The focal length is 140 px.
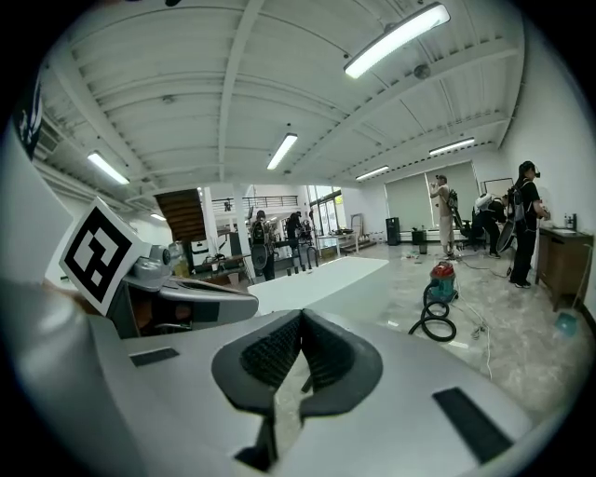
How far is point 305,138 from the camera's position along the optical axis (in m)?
2.60

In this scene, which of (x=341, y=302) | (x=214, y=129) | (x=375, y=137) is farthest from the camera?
(x=375, y=137)

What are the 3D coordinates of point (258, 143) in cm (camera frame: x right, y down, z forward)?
(-90.5, -200.4, 253.3)

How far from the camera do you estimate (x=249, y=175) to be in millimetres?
3805

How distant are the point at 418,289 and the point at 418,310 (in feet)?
1.96

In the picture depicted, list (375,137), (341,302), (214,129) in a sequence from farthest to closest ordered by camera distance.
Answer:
(375,137) → (214,129) → (341,302)

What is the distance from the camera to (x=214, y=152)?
239.4 centimetres

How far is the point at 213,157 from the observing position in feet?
8.40

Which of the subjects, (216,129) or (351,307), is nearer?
(351,307)

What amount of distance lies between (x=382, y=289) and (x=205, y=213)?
4360mm

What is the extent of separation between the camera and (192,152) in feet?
7.00

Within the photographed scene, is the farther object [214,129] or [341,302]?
[214,129]

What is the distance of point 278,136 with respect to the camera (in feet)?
7.93

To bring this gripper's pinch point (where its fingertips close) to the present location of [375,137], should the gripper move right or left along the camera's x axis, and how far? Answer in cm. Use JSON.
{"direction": "right", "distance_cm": 174.1}

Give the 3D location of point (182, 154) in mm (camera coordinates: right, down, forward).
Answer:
(-2404, -1729, 2058)

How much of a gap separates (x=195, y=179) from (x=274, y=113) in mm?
2744

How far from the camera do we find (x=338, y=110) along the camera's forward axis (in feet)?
6.02

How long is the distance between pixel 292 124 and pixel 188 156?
2213 mm

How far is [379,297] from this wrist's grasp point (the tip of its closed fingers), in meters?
1.69

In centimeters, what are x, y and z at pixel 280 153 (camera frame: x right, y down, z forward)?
(-41.4, -170.3, 248.8)

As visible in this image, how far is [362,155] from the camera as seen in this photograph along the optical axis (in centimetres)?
356.9

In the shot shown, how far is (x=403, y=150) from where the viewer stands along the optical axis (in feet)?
9.43

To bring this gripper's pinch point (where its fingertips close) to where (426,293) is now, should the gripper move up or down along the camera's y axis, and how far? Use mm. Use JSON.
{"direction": "down", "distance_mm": 559}

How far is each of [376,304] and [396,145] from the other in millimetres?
4016

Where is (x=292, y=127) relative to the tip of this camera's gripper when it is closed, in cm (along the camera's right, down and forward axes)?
(-16.2, -214.9, 209.4)

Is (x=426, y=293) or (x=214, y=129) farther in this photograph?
(x=214, y=129)

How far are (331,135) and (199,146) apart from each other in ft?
8.57
